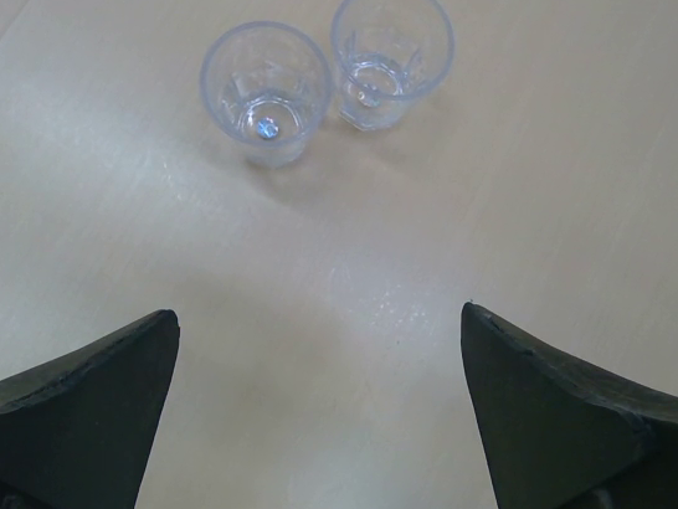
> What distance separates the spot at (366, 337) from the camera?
About 30.2 centimeters.
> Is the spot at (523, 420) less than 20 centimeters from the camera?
Yes.
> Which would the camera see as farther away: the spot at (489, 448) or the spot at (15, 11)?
The spot at (15, 11).
